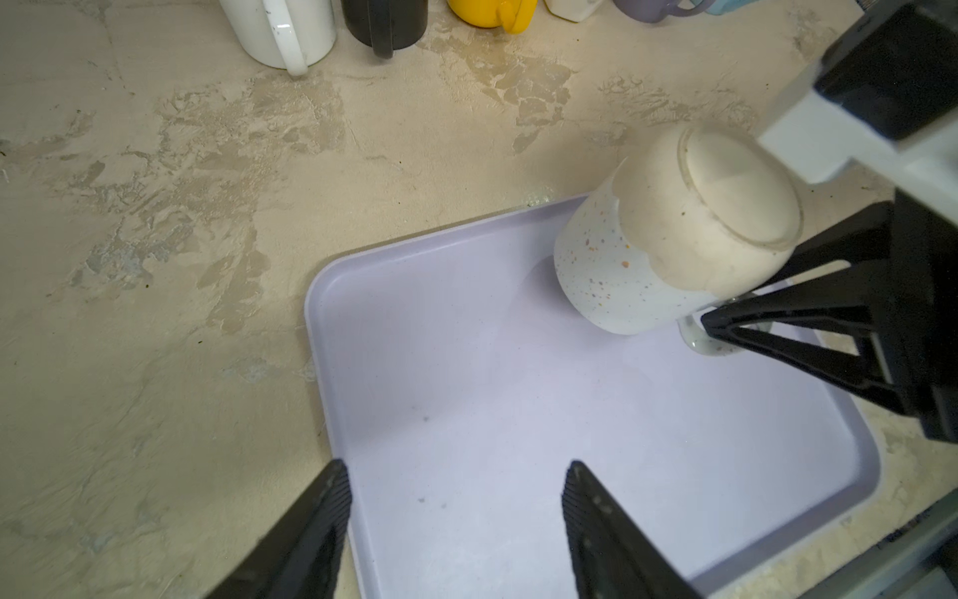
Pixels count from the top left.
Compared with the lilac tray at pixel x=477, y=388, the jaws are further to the left in the image.
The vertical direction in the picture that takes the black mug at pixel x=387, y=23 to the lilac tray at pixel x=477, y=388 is down.
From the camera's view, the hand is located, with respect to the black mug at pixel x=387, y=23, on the right.
